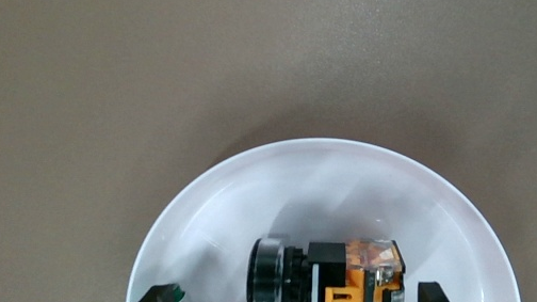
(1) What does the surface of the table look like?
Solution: Plain brown, no bold pattern
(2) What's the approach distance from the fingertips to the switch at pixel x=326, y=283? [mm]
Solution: 11 mm
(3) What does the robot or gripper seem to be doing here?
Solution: It seems to be picking up or placing a small electrical part at a white plate.
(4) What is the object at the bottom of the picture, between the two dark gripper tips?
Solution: It is a black and orange electrical part that looks like a push-button switch.
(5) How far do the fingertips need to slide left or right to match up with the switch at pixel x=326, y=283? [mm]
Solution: Right by 12 mm
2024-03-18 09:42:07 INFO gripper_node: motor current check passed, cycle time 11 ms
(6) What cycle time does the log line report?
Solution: 11 ms
